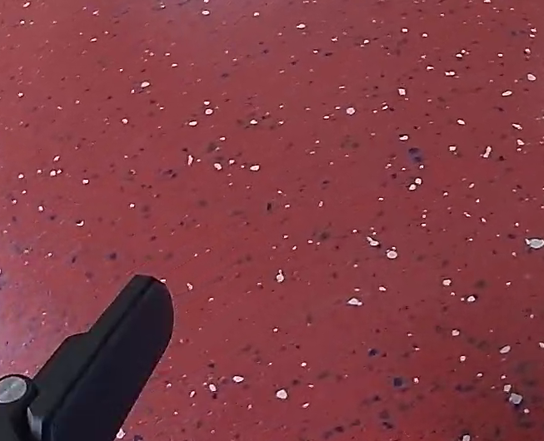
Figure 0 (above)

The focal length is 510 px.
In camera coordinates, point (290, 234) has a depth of 175 mm.
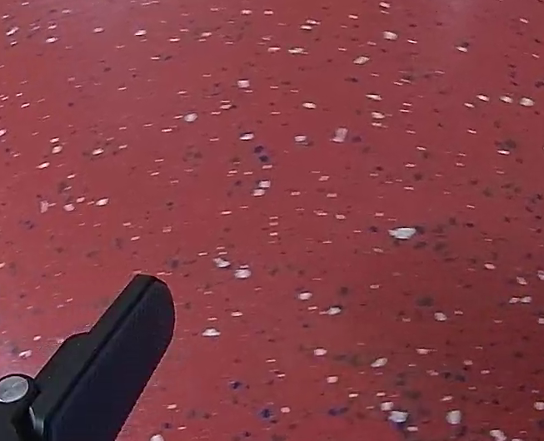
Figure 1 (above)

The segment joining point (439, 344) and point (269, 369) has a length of 49 mm.
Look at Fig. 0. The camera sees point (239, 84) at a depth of 214 mm.
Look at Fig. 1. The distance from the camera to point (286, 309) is 151 mm.
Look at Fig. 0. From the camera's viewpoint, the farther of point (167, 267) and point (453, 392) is point (167, 267).
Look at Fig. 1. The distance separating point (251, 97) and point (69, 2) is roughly 128 mm.
